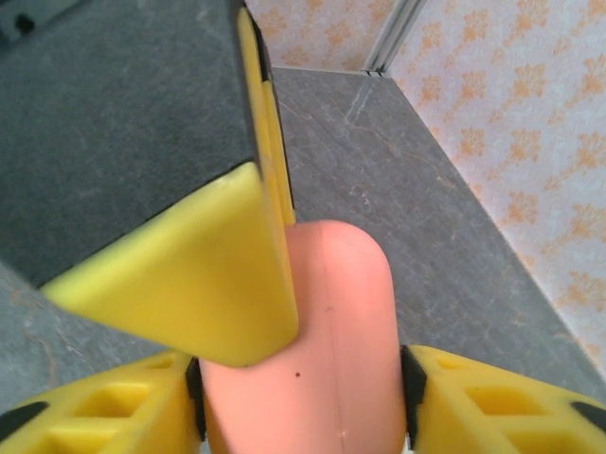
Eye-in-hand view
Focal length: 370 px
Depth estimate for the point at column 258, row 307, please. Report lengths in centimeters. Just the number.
6.5
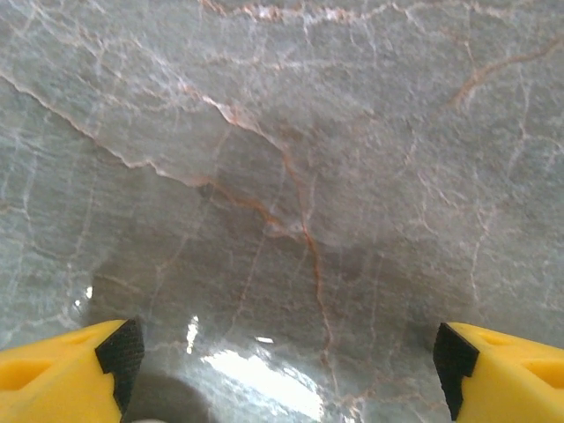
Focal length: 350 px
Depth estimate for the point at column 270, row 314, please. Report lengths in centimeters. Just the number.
9.3
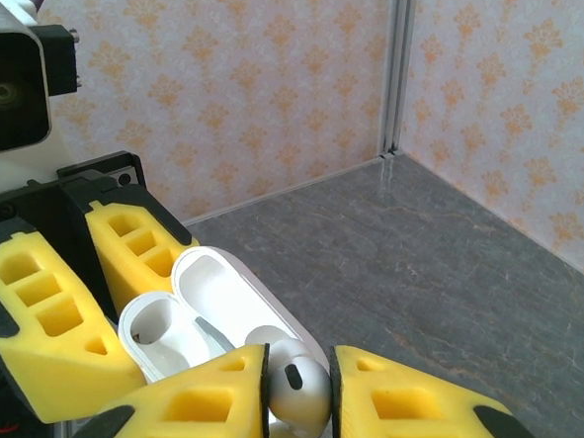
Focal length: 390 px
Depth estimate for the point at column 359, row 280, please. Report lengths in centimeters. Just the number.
58.6
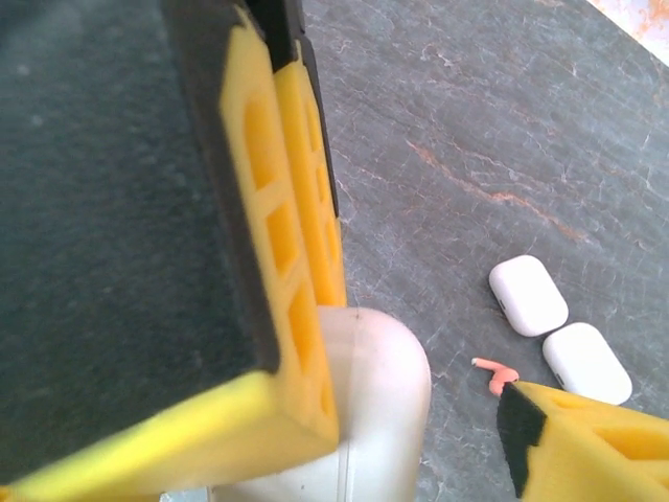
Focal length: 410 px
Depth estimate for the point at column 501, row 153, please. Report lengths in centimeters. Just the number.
38.0
